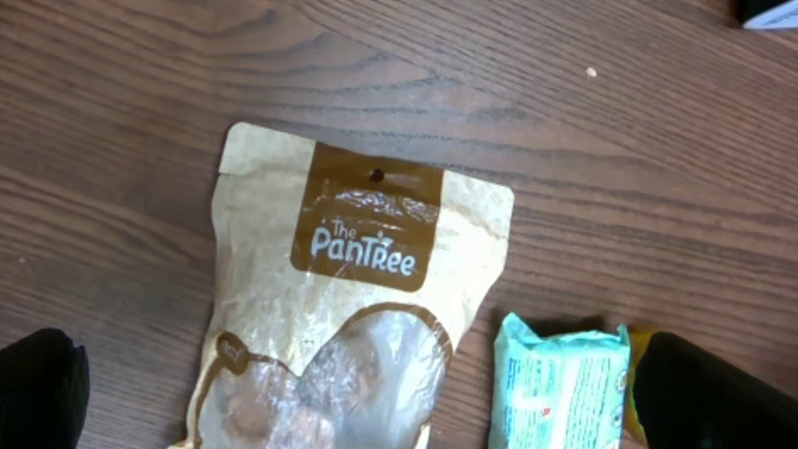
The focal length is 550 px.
### If the Pantree pouch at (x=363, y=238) were pushed toward the right edge of the photo, would it get horizontally farther from the packet at (x=563, y=373)?
no

### Suppose I rotate this shot 90° clockwise to make it portrait. Will the packet at (x=563, y=373) sit lower or higher in the frame than the Pantree pouch?
lower

### If the image is covered over from the bottom upward, is the Pantree pouch hidden before the packet at (x=563, y=373)?
no

